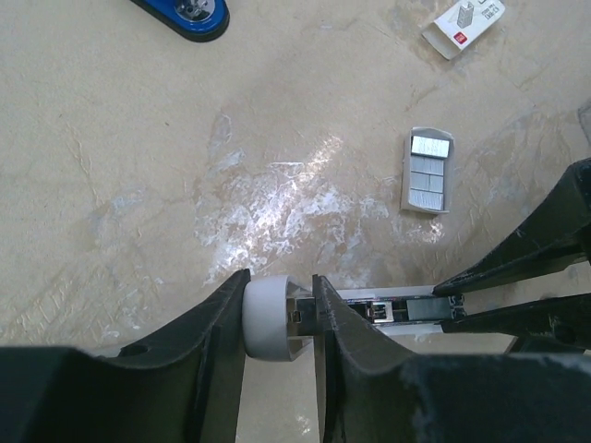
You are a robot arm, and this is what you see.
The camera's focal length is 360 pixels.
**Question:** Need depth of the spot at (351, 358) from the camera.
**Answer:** 67 mm.

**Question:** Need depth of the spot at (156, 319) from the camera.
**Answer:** 220 mm.

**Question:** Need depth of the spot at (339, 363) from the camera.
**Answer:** 65 mm.

